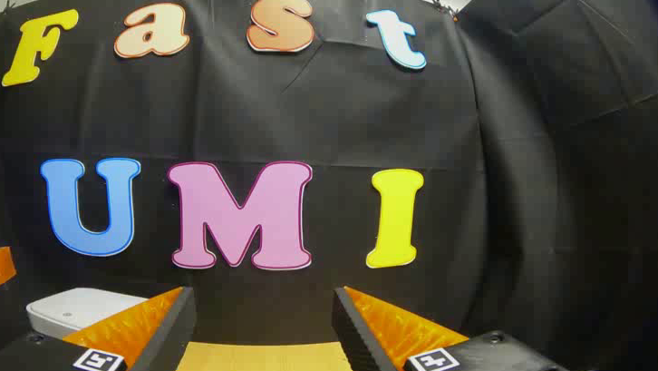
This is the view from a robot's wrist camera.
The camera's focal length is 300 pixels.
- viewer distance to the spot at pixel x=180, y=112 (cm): 63.0
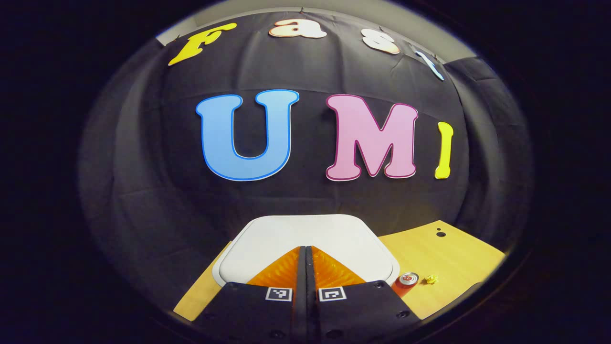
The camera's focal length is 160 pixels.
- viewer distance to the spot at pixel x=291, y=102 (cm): 40.6
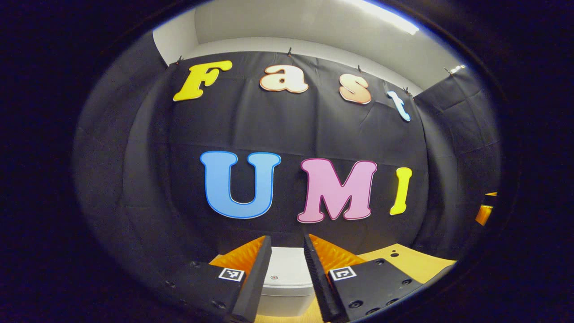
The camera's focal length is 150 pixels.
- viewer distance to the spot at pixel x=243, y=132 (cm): 55.7
